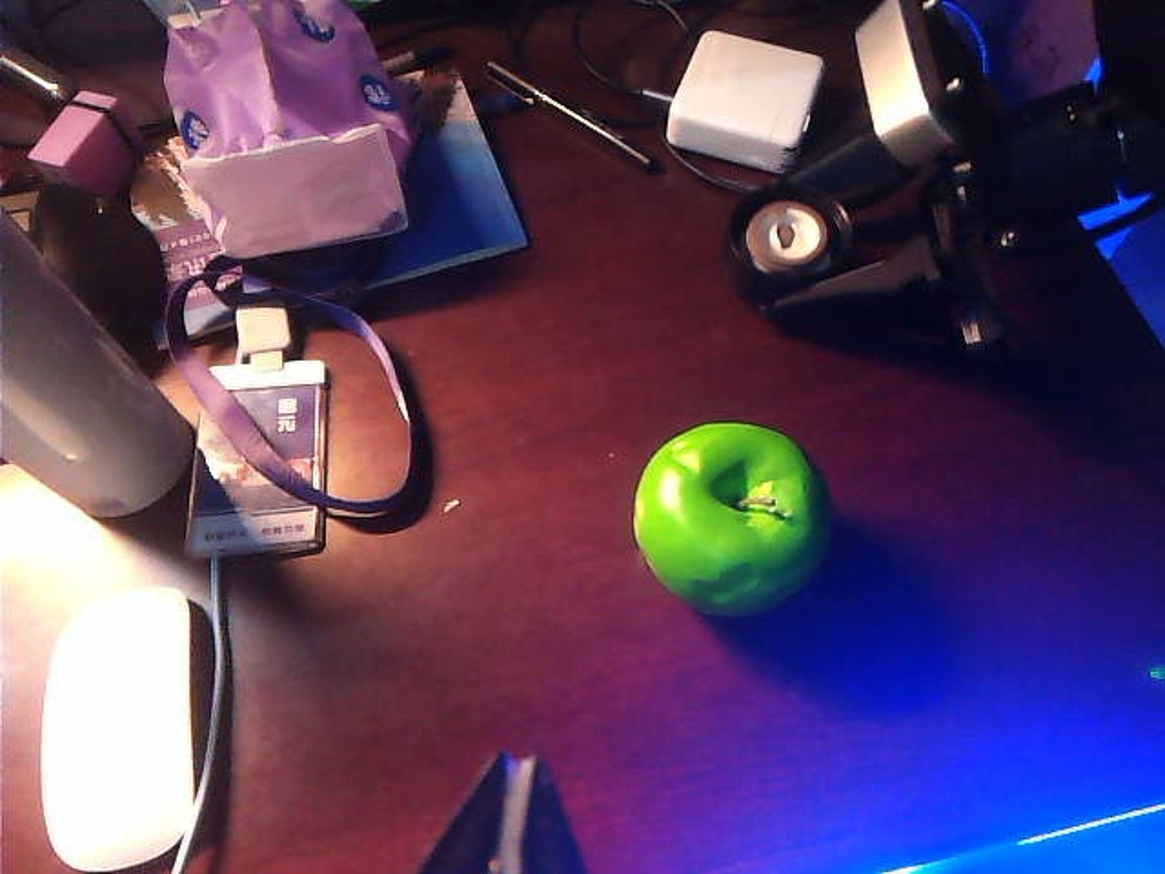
Do you know how wide the apple is? [millimetres] Roughly is fine.
~77mm.
